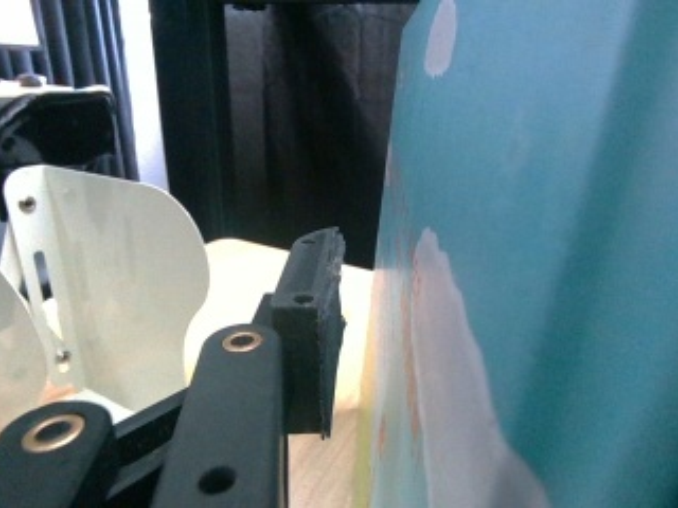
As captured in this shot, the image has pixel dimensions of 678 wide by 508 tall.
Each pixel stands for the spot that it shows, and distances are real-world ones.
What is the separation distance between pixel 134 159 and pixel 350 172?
54.19 inches

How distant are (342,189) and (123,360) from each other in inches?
46.09

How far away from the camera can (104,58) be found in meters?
1.992

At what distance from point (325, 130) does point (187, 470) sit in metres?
1.428

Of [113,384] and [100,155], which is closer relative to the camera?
[113,384]

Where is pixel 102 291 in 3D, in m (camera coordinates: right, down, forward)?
(-0.153, 0.024, 0.304)

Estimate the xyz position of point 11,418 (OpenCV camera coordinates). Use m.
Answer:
(-0.185, 0.093, 0.266)

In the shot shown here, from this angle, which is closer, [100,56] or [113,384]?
[113,384]

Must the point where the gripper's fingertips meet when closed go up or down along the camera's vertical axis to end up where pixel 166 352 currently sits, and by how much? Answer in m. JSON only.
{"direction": "down", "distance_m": 0.054}

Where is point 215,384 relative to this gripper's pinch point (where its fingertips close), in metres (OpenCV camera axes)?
(-0.033, 0.012, -0.045)

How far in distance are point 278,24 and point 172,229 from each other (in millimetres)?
1345

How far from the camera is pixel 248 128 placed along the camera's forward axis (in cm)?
151.3

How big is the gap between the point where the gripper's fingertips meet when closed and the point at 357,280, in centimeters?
44.0

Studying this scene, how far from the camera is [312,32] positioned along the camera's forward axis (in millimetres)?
1355

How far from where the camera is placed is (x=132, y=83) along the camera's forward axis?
216.6 cm

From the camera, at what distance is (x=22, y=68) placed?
5.605 feet

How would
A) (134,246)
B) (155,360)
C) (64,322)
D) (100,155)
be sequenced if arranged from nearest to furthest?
(134,246), (155,360), (64,322), (100,155)

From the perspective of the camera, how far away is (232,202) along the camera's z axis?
5.101 ft

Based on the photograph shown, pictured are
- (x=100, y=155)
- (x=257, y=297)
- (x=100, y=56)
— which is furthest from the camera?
(x=100, y=56)

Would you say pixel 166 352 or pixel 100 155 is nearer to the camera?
pixel 166 352

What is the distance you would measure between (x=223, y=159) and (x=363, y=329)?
1.176 meters

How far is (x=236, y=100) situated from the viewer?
146.9cm

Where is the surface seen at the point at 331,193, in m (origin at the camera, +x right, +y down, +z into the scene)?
(-0.022, -0.192, 1.472)

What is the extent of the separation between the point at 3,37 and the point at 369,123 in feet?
3.628

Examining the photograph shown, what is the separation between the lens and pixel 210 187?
1.499m

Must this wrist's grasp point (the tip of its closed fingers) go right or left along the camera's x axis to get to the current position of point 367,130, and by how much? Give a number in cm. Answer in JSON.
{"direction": "right", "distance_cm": 7.1}

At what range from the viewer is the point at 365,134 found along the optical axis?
4.442 feet
